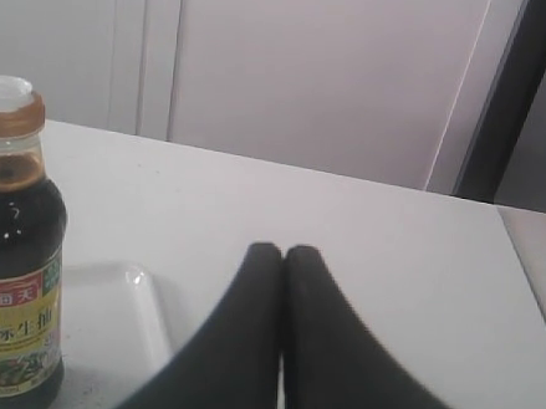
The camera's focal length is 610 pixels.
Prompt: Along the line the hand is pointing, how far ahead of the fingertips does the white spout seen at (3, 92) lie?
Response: Estimated 0.218 meters.

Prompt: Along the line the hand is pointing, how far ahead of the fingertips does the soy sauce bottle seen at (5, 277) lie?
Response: Estimated 0.203 meters.

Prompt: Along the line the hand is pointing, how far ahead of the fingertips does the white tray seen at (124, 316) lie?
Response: Estimated 0.327 meters.

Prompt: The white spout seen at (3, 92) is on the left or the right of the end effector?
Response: I'd say left.

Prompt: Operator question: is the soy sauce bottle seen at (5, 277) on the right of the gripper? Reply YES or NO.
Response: NO

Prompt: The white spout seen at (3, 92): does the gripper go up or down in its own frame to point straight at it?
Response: For pointing at the white spout seen at (3, 92), the required vertical shift in the gripper's own frame is down.

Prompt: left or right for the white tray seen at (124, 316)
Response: Left.

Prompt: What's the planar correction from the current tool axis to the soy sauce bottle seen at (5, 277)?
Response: Go 0.157 meters to the left and 0.133 meters down.

